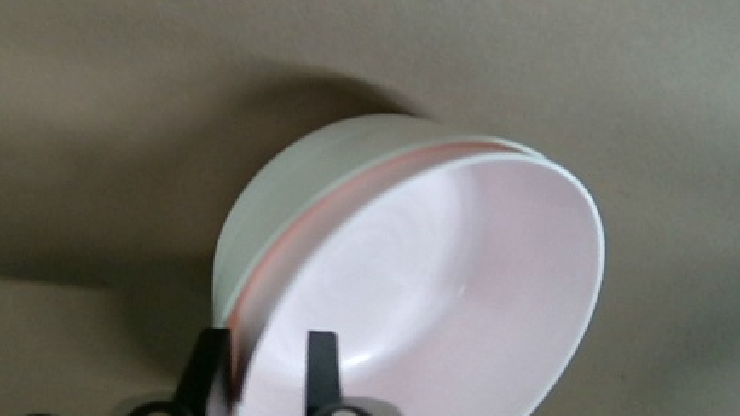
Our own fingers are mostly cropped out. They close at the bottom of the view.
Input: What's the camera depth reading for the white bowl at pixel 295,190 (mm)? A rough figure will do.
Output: Around 168 mm.
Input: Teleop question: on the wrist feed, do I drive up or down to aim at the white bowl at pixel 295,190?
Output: Move the hand up.
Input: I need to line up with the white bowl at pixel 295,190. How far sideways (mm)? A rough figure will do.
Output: From here, 7 mm right.
